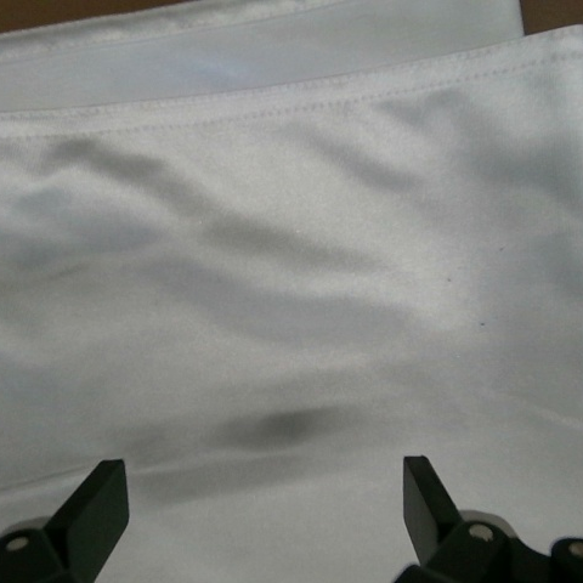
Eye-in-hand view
- Fingertips to the cloth at (261, 294): how far? Tell me briefly.
- The Euclidean distance from the gripper fingertips to the cloth at (261, 294) is 2.5 in.
